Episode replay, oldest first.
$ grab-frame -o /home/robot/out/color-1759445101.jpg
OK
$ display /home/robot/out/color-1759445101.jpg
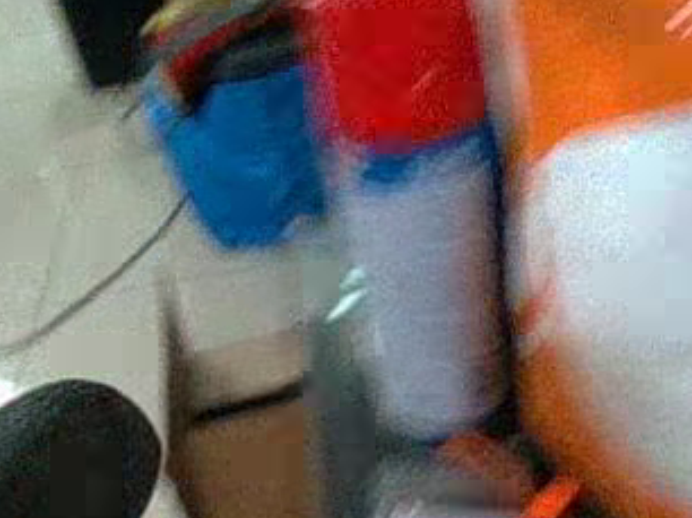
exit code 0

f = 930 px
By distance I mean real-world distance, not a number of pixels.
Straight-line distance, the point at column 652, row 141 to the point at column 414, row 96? Just about 11.0 centimeters.
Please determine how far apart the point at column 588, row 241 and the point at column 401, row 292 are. 12.6 centimeters or so.
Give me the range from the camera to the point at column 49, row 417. That's 8.5 centimeters.
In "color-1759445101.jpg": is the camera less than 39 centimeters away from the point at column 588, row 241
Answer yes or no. yes
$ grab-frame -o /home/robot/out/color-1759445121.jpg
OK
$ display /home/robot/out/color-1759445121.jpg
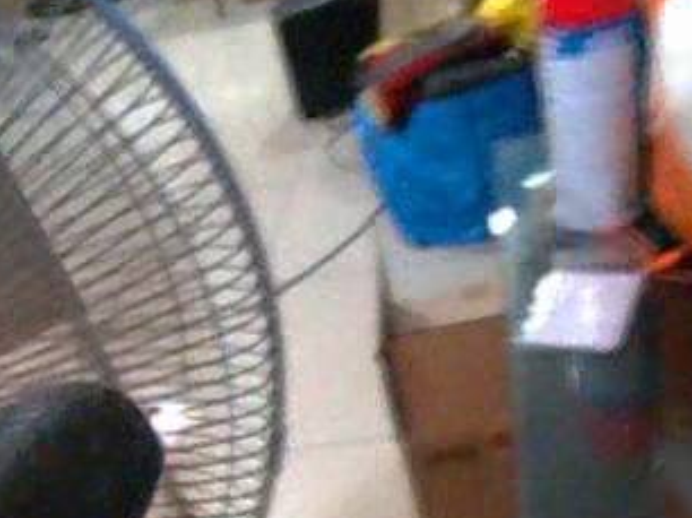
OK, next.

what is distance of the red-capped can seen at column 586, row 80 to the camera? The camera is 53.7 centimeters from the red-capped can seen at column 586, row 80.
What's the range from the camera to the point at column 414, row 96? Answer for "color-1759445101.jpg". I'd say 31.3 centimeters.
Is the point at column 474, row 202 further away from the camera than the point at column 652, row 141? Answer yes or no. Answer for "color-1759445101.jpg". yes
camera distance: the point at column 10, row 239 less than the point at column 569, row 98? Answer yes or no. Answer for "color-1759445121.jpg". yes
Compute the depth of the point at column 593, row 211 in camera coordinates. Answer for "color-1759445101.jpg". Roughly 23.5 centimeters from the viewpoint.
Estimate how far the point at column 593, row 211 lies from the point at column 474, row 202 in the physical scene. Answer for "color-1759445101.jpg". About 10.3 centimeters apart.
